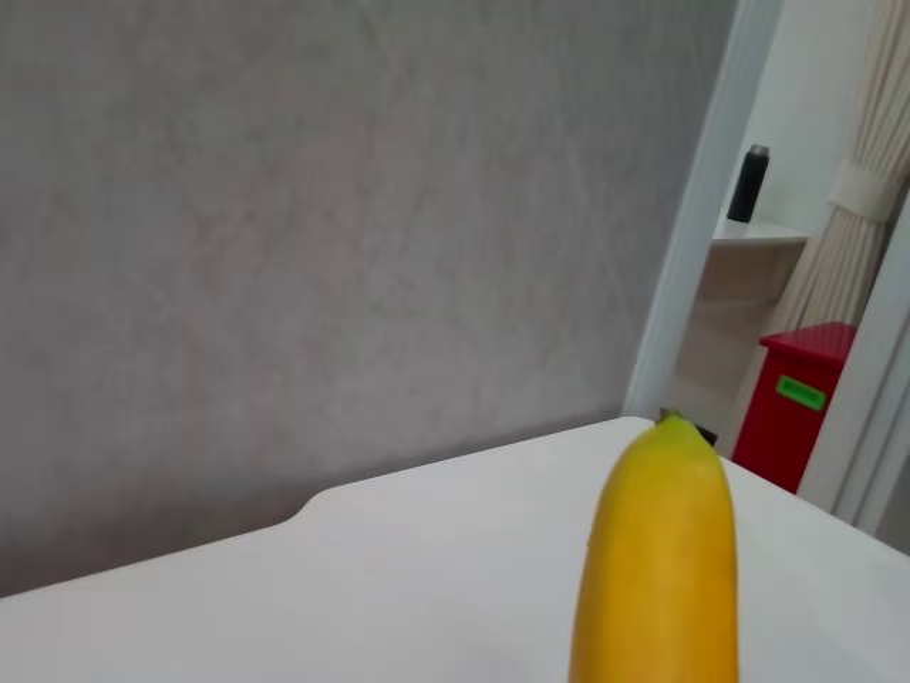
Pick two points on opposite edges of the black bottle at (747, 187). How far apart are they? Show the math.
True span ~ 15.6 cm
Endpoints: (738, 220), (760, 146)
Span in the image = sqrt((760 - 738)**2 + (220 - 146)**2) = 77 px
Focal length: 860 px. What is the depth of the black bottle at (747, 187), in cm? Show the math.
Depth = focal length * true span / span in the image = 860 * 15.6 / 77 = 174.2 cm
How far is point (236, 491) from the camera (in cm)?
54.6
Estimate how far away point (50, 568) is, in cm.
48.0
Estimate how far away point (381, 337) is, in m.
0.57
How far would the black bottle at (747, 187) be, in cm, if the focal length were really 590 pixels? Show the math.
Depth = focal length * true span / span in the image = 590 * 15.6 / 77 = 119.5 cm
